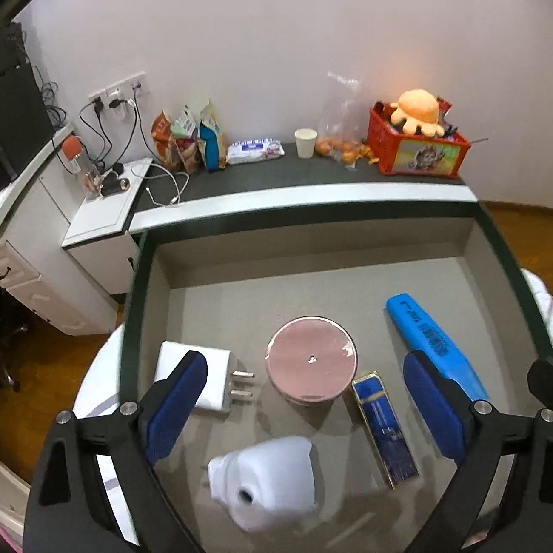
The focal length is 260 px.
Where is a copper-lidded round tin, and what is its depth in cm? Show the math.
Location: (310, 360)
Edge pixels: (279, 328), (343, 391)
Apparent size = √((343 − 279)² + (391 − 328)²) = 90 px
Real size ≈ 4.5 cm
Distance = focal length × real size ÷ apparent size = 260 × 4.5 ÷ 90 = 13.0 cm
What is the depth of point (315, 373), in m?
0.120
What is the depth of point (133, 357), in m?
0.129
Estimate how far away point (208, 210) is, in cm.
69.6
